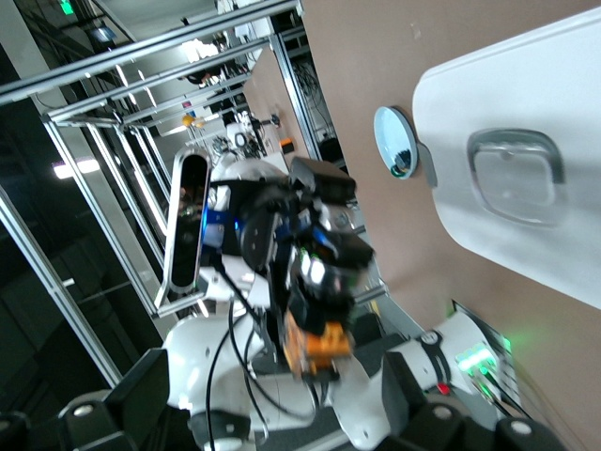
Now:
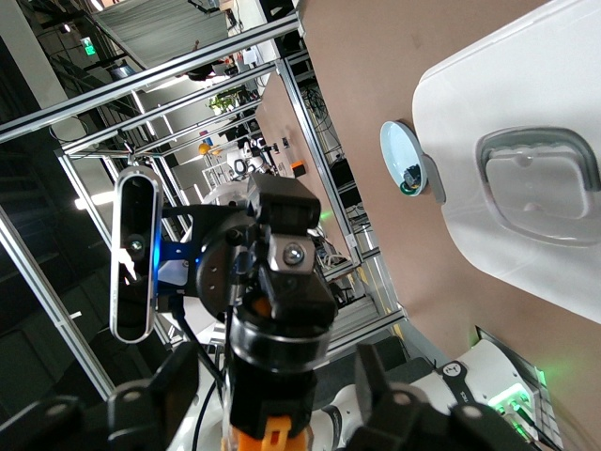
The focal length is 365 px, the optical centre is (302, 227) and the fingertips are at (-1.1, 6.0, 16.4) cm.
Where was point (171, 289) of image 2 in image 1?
[211, 249]
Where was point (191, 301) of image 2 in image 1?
[227, 259]
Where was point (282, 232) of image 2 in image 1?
[330, 203]
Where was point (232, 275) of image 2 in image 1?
[278, 236]
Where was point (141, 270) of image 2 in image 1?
[192, 231]
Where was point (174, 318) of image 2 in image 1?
[217, 271]
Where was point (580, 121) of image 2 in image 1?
[552, 127]
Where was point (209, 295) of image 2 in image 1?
[251, 253]
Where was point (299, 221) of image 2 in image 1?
[341, 195]
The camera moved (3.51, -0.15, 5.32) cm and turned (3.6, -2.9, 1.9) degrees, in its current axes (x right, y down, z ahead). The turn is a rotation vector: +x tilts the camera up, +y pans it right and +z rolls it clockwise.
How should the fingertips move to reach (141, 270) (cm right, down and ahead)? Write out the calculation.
Same point in image 1: (192, 231)
Lens distortion: small
Without the rotation = (192, 231) rotated by (-3.6, 2.9, -1.9) degrees = (212, 257)
Disparity in x = 212 - 141 = 71 px
Pixels from centre = 212 - 302 = -90 px
Depth = (focal length · move right - pixels from centre · move ahead) / disparity = (365 · 3.51 - (-90) · 5.32) / 71 = (1281.15 - (-478.8)) / 71 = 1759.95 / 71 = 24.8 cm
Right of the camera ≈ -11.1 cm
Down from the camera ≈ 3.0 cm
Offset = (right, down, depth) - fingertips = (-11.1, 3.0, 24.8) - (-1.1, 6.0, 16.4) = (-10.0, -3.0, 8.4) cm
Between the fingers? no
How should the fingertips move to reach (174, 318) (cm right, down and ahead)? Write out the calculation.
Same point in image 1: (217, 271)
Lens distortion: small
Without the rotation = (217, 271) rotated by (-3.6, 2.9, -1.9) degrees = (237, 296)
Disparity in x = 237 - 174 = 63 px
Pixels from centre = 237 - 302 = -65 px
Depth = (focal length · move right - pixels from centre · move ahead) / disparity = (365 · 3.51 - (-65) · 5.32) / 63 = (1281.15 - (-345.8)) / 63 = 1626.95 / 63 = 25.8 cm
Right of the camera = (x - centre x) · depth / focal length = (174 - 302) · 25.8 / 365 = -9.0 cm
Down from the camera = (y - centre y) · depth / focal length = (318 - 227) · 25.8 / 365 = 6.4 cm
Offset = (right, down, depth) - fingertips = (-9.0, 6.4, 25.8) - (-1.1, 6.0, 16.4) = (-7.9, 0.4, 9.4) cm
Between the fingers? no
